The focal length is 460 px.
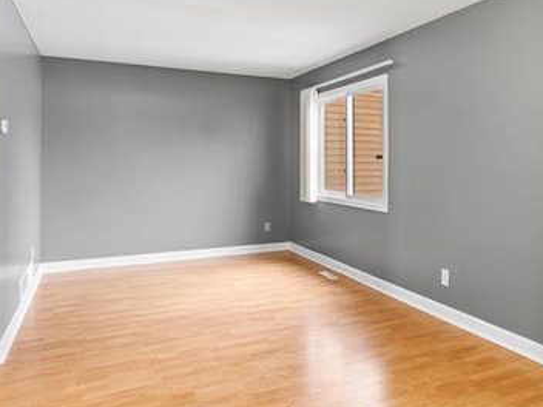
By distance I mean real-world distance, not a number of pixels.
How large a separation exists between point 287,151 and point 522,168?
3823mm

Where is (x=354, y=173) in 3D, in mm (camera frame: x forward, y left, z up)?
(4972, -928, 340)

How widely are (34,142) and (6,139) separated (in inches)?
62.4

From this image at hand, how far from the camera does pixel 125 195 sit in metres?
5.64

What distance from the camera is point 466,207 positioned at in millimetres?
3213

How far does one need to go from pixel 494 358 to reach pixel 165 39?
3.81m

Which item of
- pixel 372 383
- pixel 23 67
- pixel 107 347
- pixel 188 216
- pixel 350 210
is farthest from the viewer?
pixel 188 216

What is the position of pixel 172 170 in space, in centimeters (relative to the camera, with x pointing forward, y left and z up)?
(579, 117, 43)

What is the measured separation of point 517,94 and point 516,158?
41 cm

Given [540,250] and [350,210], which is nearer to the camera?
[540,250]

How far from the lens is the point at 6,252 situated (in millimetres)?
3309

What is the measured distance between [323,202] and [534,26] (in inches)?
127

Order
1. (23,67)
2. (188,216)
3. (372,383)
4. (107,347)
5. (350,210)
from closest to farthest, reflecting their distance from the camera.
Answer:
1. (372,383)
2. (107,347)
3. (23,67)
4. (350,210)
5. (188,216)

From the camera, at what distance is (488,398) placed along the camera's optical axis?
2.33 meters

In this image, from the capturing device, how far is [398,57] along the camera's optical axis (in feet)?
12.8

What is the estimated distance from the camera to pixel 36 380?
2.86 m

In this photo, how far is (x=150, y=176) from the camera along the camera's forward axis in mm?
5723

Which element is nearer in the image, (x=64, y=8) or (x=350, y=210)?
(x=64, y=8)

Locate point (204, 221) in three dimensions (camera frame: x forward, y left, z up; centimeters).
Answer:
(596, 80, -20)

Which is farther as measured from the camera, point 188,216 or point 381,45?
point 188,216

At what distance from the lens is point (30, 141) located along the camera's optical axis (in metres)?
4.37

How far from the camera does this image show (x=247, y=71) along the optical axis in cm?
578

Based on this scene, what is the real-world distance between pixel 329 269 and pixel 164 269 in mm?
1852
